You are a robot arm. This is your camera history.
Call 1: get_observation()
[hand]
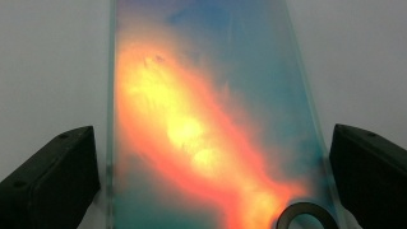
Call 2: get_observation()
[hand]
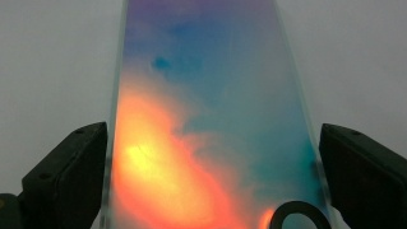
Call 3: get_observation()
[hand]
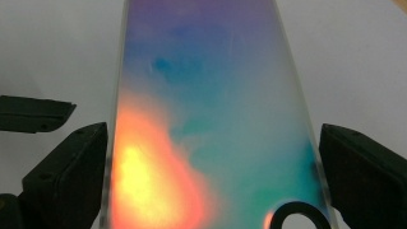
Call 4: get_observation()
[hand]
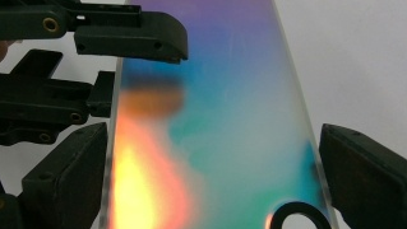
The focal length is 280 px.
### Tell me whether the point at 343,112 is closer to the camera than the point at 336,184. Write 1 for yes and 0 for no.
0

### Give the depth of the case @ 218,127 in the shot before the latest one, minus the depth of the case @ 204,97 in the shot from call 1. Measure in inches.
-0.8 inches

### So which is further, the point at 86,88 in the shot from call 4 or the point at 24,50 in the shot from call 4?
The point at 24,50 in the shot from call 4

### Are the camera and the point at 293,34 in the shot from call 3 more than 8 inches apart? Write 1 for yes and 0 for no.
1

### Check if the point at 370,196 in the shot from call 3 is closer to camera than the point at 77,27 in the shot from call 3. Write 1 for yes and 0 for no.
1

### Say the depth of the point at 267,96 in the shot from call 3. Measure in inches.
~3.6 inches

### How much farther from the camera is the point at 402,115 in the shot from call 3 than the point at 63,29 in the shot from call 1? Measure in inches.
6.4 inches

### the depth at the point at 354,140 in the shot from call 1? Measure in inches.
~3.0 inches

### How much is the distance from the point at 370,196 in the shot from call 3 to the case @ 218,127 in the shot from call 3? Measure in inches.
~1.7 inches

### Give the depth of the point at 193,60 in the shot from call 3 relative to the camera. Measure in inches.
~3.9 inches

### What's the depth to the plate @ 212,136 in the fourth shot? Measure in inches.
~3.4 inches

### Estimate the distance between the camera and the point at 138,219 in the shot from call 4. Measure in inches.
~2.9 inches

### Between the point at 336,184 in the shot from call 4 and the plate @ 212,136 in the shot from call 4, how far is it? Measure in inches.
~1.5 inches

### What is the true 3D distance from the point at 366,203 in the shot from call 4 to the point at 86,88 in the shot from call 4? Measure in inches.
~4.6 inches

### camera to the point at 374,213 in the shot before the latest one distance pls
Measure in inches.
~2.8 inches

